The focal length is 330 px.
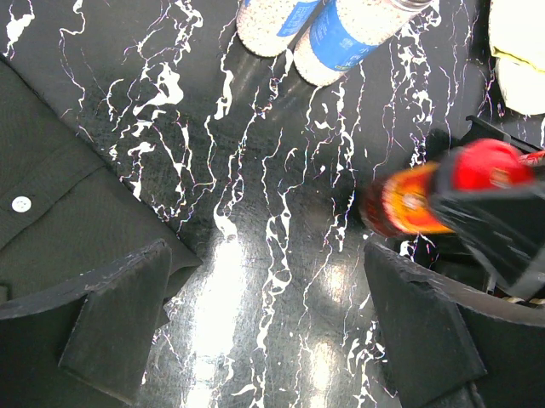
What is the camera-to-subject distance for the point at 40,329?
0.063 m

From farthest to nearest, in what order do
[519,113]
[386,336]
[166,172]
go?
[519,113]
[166,172]
[386,336]

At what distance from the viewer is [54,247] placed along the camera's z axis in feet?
0.805

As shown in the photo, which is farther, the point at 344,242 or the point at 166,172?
the point at 344,242

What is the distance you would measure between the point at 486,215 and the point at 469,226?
0.053 feet

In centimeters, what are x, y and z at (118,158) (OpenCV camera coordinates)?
(-13.7, -4.3, 29.1)

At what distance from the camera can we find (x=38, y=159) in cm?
24.4

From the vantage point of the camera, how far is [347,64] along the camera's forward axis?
31.3cm

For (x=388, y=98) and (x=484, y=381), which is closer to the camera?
(x=484, y=381)

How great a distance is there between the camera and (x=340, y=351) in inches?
13.88

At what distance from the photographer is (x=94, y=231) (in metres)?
0.252

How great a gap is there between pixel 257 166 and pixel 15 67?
0.218 m

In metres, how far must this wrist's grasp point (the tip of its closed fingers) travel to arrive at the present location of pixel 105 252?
0.166

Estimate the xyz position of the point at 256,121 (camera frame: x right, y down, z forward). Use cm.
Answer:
(-1.7, -8.7, 33.7)

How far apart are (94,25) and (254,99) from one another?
155 millimetres

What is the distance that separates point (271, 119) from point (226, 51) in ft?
0.263

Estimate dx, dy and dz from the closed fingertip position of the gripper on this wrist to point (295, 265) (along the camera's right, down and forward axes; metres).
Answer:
(0.024, 0.041, 0.192)

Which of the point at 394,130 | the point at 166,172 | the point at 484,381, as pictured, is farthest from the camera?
the point at 394,130

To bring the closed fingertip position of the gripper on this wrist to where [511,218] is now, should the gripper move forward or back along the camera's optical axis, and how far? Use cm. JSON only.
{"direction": "forward", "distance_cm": 4.1}

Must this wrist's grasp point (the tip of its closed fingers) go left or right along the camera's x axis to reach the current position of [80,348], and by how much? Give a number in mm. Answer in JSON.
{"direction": "left", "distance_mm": 43}

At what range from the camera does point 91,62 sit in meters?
0.289

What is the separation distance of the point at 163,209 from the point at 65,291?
223 mm

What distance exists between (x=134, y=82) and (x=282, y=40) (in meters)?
0.143

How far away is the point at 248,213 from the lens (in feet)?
1.076

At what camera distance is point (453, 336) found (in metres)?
0.079

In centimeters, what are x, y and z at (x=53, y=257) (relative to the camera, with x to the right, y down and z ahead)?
(-16.5, 3.8, 24.6)
